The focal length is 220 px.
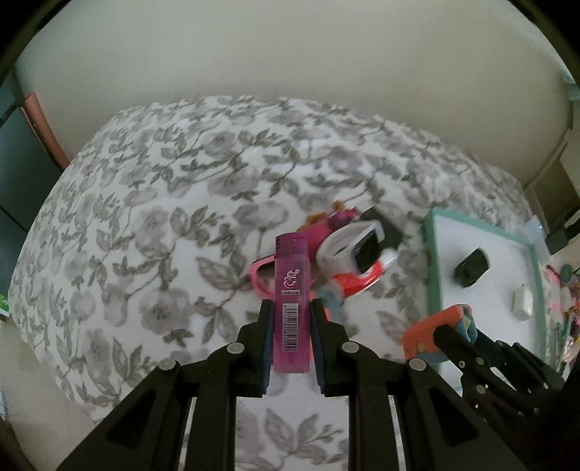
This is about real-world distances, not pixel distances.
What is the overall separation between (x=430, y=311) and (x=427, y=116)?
1.463 ft

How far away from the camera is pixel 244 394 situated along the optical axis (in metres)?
0.067

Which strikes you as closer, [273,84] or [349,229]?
[349,229]

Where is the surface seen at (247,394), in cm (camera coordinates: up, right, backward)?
(-5.2, -1.5, -6.7)

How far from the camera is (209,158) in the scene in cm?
32.4

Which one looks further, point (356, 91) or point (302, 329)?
point (356, 91)

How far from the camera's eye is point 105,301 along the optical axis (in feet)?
0.706

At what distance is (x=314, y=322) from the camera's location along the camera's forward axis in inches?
3.96

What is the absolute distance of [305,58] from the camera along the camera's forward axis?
347 mm

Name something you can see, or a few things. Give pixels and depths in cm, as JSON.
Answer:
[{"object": "grey floral cloth", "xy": [152, 225], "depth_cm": 26.6}, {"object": "purple lighter", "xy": [291, 301], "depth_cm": 11.5}]

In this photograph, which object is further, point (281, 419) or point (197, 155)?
point (197, 155)

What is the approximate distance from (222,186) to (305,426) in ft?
1.009

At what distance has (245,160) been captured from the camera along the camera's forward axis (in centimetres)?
31.8

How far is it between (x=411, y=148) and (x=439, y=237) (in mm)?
199

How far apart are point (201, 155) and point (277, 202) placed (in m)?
0.169

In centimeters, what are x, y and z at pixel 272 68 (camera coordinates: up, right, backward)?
(40.6, -3.7, -37.8)

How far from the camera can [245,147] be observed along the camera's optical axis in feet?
1.094

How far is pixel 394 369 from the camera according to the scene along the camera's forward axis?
2.72 inches
